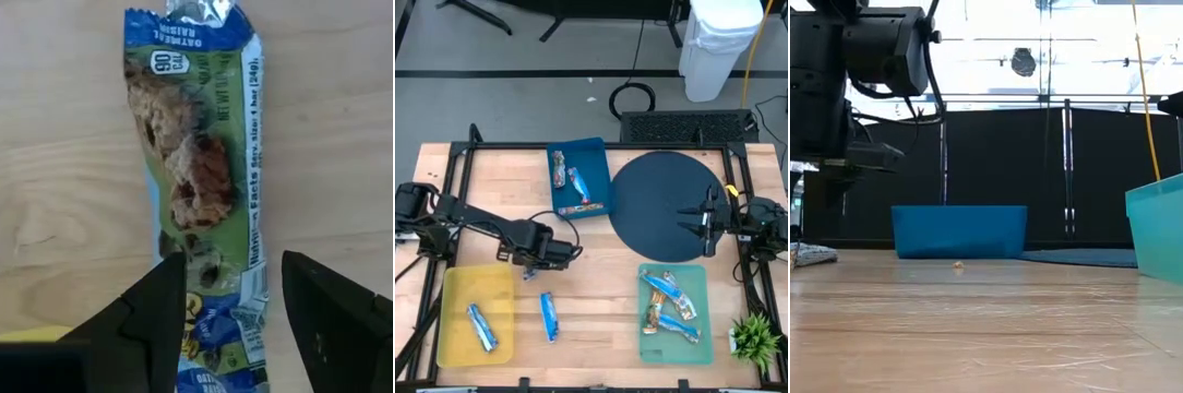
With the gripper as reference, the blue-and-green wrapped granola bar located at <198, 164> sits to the left.
